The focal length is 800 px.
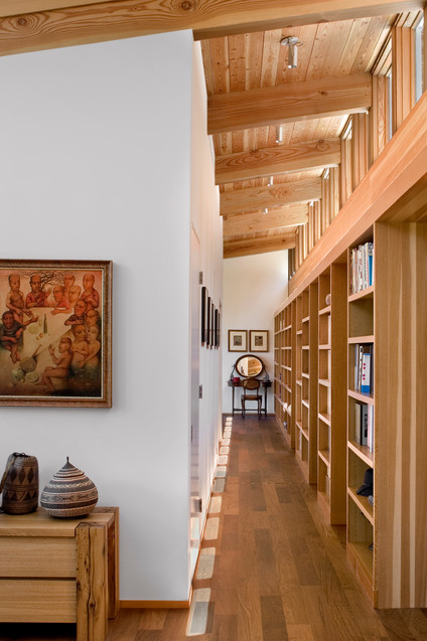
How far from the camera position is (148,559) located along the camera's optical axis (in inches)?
171

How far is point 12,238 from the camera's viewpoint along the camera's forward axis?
436cm

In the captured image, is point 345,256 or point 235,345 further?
point 235,345

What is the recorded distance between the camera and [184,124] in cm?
439

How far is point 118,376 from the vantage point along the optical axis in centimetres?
435

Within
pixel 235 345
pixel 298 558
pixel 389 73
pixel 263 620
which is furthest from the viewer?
pixel 235 345

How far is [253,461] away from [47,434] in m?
6.04

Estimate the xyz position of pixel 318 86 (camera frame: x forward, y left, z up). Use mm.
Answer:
(6783, -897, 2002)

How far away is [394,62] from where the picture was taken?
5.66m

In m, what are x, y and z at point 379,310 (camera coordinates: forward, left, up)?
(4.45, -0.92, 0.06)

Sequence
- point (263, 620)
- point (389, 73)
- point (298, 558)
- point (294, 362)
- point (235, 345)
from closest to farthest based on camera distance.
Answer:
point (263, 620) < point (298, 558) < point (389, 73) < point (294, 362) < point (235, 345)

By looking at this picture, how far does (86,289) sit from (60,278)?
0.15 m

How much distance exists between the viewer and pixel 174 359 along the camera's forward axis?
14.3ft

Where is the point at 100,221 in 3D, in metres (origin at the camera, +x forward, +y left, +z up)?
(4.37, 0.62, 0.54)

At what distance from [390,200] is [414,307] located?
756 mm

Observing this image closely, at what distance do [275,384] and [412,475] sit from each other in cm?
1284

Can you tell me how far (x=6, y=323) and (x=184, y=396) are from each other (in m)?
1.04

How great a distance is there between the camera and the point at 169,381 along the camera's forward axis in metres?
4.36

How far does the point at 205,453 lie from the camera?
7.29 metres

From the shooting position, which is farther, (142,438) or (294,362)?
(294,362)

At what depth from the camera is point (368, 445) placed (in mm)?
5186

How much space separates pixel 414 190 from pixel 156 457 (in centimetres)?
195
